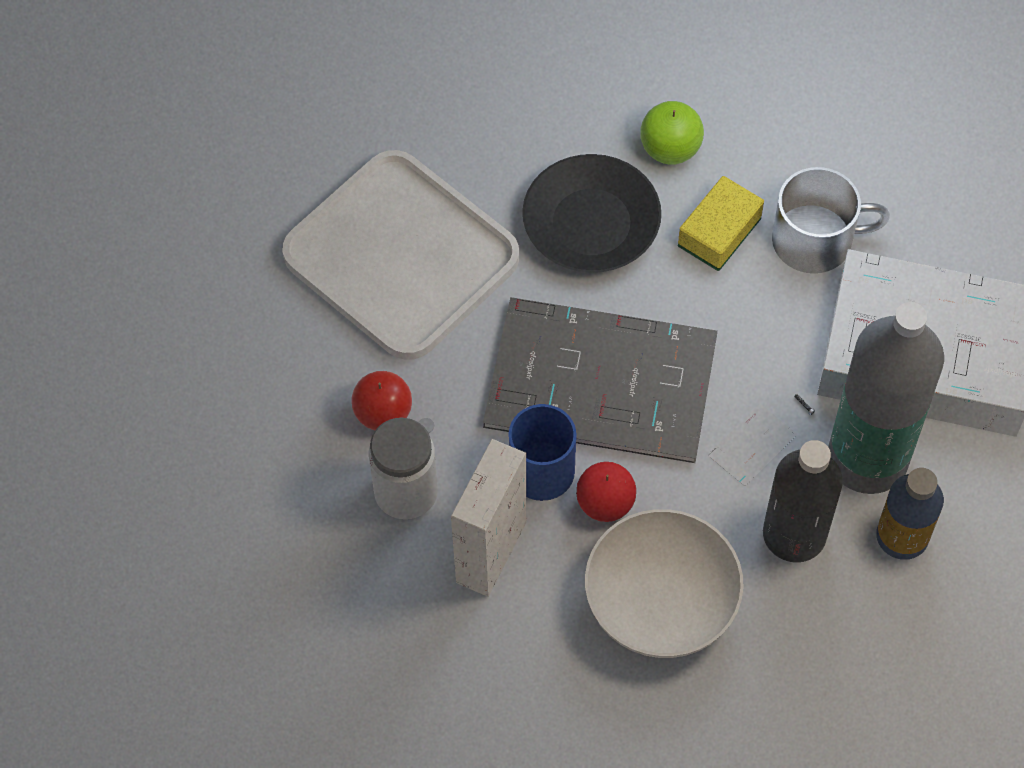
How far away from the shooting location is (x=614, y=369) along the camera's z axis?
2.451m

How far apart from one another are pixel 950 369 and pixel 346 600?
686mm

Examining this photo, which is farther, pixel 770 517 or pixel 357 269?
pixel 357 269

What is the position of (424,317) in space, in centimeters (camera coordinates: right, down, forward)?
(-9.7, -7.4, 249.3)

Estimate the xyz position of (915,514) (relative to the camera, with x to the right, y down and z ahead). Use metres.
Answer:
(0.408, 0.132, 2.268)

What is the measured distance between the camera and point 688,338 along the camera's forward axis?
2468 mm

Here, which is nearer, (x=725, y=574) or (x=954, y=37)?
(x=725, y=574)

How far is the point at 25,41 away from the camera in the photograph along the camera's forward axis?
2675mm

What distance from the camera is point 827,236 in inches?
96.40

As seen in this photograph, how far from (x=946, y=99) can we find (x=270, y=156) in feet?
2.598

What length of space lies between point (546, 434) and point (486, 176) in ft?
1.148

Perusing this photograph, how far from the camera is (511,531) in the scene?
2.319 m

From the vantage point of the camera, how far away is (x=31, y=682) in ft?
7.556

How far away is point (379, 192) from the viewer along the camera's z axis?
256.9 cm

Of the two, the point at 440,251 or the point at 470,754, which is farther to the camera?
the point at 440,251

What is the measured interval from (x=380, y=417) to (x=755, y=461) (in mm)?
405

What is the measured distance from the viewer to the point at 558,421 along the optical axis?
2.364 metres
